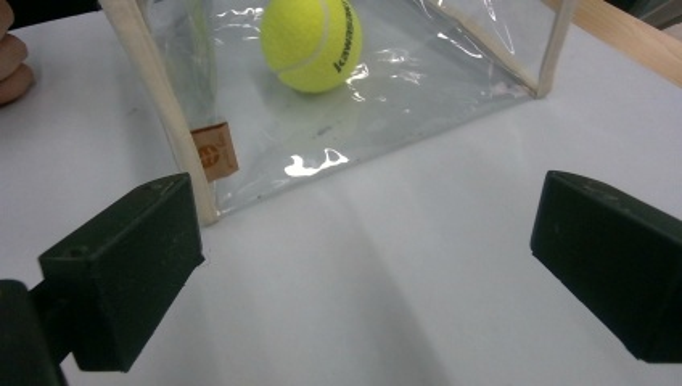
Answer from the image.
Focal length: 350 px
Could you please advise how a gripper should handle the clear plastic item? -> Grip it gently by one of its fabric-trimmed edges, since the clear plastic looks flexible and slippery.
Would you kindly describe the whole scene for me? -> A clear plastic bag or pouch with cream trim and a small tan label rests on a white surface, and a yellow-green tennis ball is seen with it. Two dark gripper jaws reach in from the left and right sides. Some fingertips are visible at the upper left edge.
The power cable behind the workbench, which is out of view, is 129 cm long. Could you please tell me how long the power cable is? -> 129 cm
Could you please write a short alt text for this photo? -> Two dark gripper jaws in front of a clear plastic bag and a tennis ball on a white surface.
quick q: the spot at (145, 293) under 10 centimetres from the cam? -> yes
